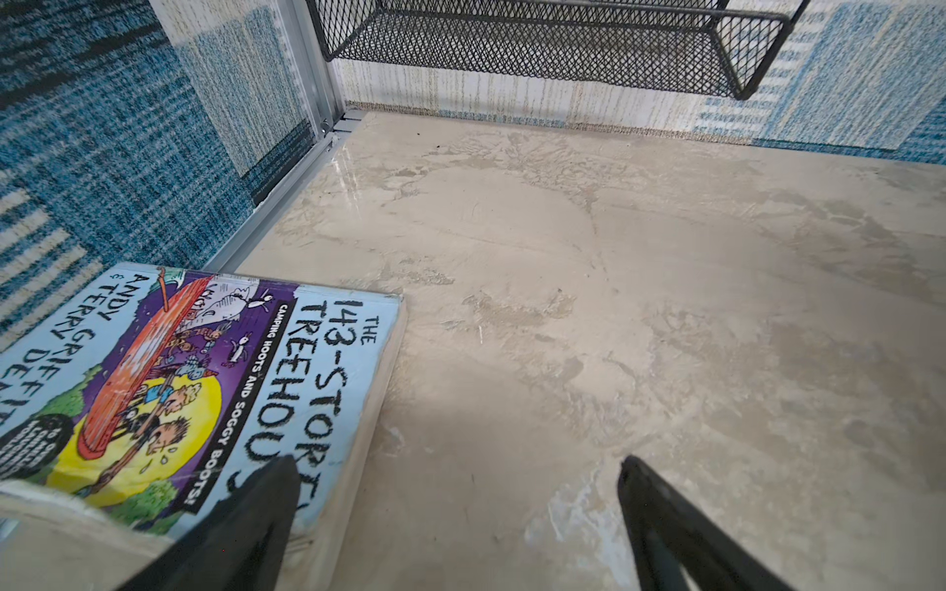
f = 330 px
Question: how far is the book at (179,383) in front of gripper along the direction its pointing
(in cm)
Answer: around 6 centimetres

Question: Left or right: which way must the jaws travel to line up with the book at (179,383)?
Answer: left

